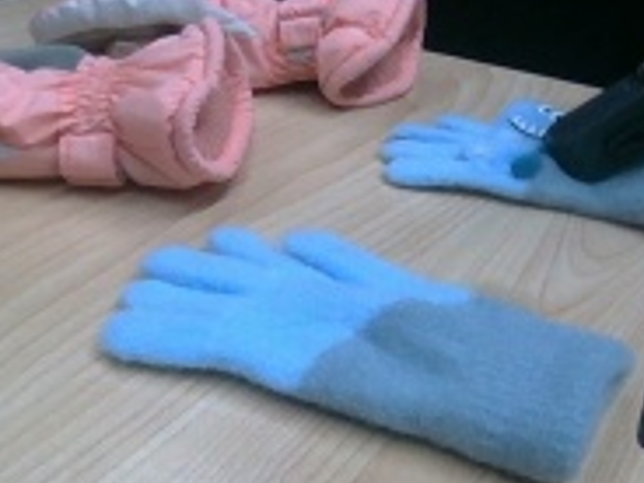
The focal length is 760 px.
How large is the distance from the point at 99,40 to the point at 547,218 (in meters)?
0.24

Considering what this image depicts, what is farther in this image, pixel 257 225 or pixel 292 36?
pixel 292 36

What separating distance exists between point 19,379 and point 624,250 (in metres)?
0.21

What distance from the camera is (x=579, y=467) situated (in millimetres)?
171

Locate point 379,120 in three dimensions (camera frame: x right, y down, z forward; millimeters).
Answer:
(26, -58, 377)

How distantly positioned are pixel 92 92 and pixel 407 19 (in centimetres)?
17.4

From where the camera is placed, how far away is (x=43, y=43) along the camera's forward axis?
0.39 meters

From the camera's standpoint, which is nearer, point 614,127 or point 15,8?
point 614,127

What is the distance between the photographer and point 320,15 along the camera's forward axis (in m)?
0.38

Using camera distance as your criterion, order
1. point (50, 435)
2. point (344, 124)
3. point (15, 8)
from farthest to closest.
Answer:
point (15, 8), point (344, 124), point (50, 435)

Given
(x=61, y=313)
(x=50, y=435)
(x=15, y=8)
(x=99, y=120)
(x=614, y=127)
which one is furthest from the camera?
(x=15, y=8)

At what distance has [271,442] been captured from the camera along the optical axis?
18.0cm

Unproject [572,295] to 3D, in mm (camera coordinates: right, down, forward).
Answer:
(77, 17, 252)

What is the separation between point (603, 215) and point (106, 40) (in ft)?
0.82

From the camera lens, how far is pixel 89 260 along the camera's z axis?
0.24 metres

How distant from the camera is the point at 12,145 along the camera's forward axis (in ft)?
0.88

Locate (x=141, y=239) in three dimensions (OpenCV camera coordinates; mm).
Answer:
(-63, -1, 257)

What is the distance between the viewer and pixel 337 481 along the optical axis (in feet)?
0.56

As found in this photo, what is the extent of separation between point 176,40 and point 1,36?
0.743 ft

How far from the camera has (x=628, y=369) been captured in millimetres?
200

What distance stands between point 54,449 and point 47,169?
0.14m

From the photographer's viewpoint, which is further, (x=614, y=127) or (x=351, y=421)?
(x=614, y=127)

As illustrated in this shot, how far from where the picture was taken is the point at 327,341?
198mm
